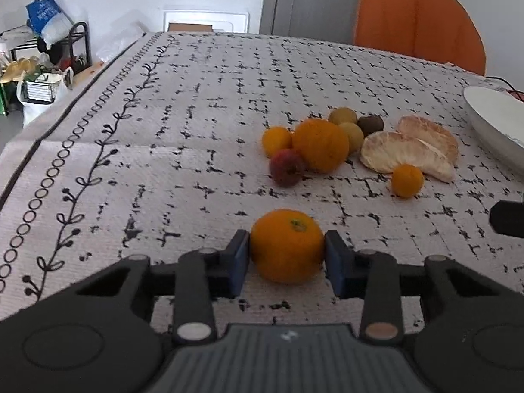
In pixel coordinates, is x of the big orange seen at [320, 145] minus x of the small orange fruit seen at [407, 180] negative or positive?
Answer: negative
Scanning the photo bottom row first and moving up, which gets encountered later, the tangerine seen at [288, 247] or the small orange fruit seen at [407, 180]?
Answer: the small orange fruit
